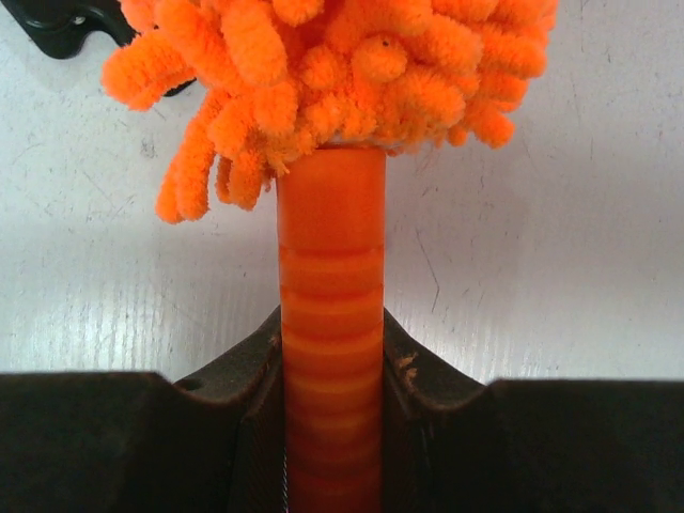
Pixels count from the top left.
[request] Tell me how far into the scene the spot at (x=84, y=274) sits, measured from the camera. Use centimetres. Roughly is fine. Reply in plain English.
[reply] The spot at (x=84, y=274) has a depth from the camera of 17 cm.
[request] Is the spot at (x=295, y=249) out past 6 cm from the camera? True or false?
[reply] True
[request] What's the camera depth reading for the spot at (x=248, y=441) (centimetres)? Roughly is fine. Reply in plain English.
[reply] From where the picture was taken, the spot at (x=248, y=441) is about 6 cm away.
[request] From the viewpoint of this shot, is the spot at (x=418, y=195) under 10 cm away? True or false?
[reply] False
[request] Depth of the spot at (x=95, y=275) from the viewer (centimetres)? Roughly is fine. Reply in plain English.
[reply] The spot at (x=95, y=275) appears at a camera distance of 17 cm.
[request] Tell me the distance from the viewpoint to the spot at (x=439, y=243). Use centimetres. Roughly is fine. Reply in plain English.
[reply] The image puts the spot at (x=439, y=243) at a depth of 18 cm.
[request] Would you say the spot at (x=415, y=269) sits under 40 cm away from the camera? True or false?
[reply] True
